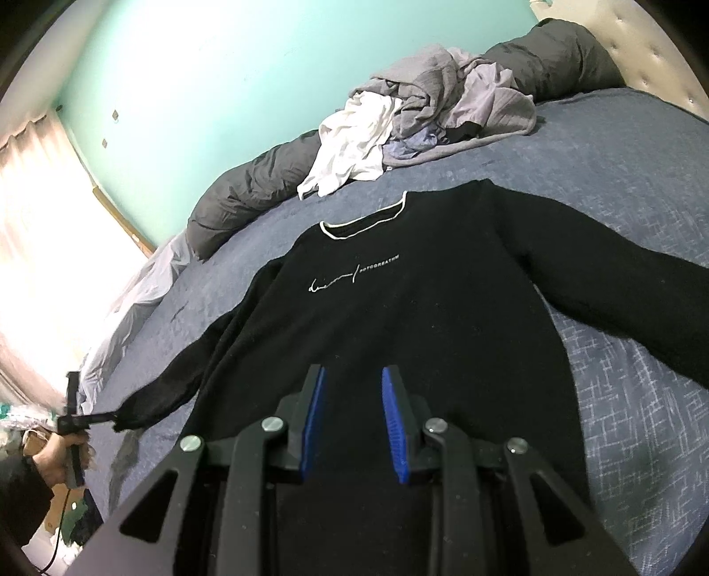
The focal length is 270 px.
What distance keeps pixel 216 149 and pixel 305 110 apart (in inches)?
21.05

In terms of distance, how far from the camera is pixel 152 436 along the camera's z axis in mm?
341

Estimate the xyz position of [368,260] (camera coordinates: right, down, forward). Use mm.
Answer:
(18, -57, 343)

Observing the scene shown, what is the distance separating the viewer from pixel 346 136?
636 mm

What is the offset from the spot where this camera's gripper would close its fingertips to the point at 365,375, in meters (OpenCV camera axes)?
(0.008, 0.020, 0.086)

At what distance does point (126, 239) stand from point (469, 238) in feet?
7.759

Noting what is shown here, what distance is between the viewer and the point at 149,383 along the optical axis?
44.9 cm

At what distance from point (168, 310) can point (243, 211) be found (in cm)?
46.8

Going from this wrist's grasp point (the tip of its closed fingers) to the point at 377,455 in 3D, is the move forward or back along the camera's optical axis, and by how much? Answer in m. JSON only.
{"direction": "forward", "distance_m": 0.032}

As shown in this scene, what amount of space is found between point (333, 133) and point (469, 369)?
73.9 centimetres

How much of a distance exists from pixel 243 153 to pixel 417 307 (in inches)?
51.81

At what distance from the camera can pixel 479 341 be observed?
17.5 cm

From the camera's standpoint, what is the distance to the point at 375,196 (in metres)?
0.518

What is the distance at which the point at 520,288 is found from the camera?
17.8cm

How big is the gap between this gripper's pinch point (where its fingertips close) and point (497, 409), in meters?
0.090

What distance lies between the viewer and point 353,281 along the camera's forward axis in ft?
1.065

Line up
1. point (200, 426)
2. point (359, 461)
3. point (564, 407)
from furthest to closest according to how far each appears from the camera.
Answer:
point (200, 426) > point (359, 461) > point (564, 407)

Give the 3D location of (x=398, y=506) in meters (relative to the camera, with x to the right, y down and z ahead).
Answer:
(0.026, 0.120, 0.128)

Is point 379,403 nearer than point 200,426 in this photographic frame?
Yes

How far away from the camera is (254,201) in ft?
2.927

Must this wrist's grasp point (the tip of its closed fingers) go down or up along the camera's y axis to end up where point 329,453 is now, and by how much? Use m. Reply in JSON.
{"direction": "down", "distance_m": 0.074}

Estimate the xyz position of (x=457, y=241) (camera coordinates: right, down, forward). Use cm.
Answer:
(10.6, -6.5, 25.9)

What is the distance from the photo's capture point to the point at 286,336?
315 mm

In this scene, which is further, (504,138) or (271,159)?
(271,159)

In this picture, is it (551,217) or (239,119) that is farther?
(239,119)

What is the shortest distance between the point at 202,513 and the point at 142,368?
0.775 meters

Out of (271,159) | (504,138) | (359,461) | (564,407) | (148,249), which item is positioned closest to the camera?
(564,407)
